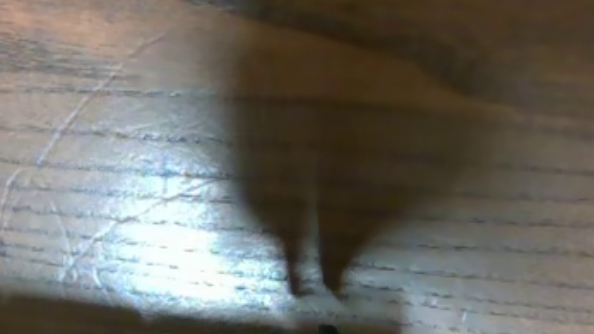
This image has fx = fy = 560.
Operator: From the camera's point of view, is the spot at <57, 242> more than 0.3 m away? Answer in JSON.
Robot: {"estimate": false}
